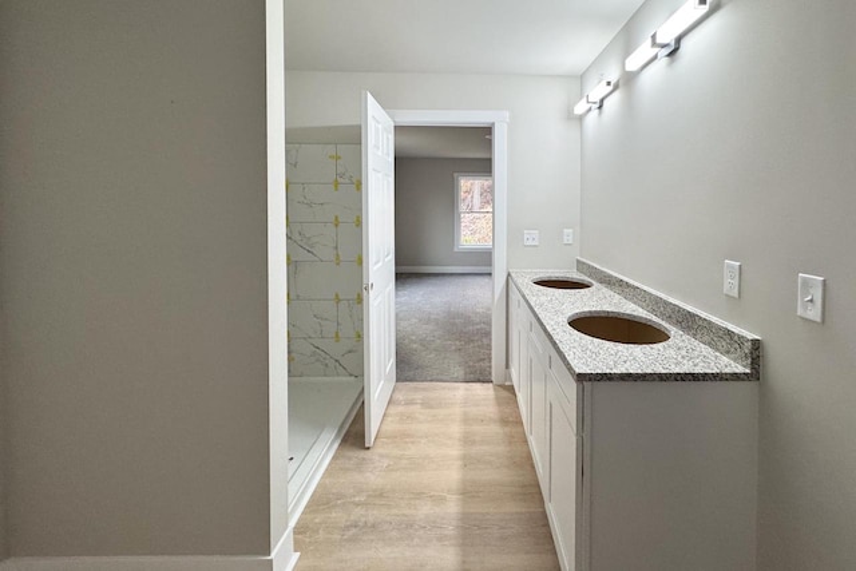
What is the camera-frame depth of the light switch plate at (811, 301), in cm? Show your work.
Opposite edges: (811, 274), (809, 320)
Physical span parallel to the image plane ≈ 11.6 cm
Apparent span = √((811 - 809)² + (320 - 274)²) = 46 px
Focal length ≈ 550 px
Distance from the camera = focal length × physical span / apparent span = 550 × 11.6 / 46 = 138.7 cm
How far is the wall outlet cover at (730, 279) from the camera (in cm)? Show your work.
Opposite edges: (732, 260), (731, 297)
Physical span parallel to the image plane ≈ 12.0 cm
Apparent span = √((732 - 731)² + (297 - 260)²) = 37 px
Distance from the camera = focal length × physical span / apparent span = 550 × 12.0 / 37 = 178.4 cm
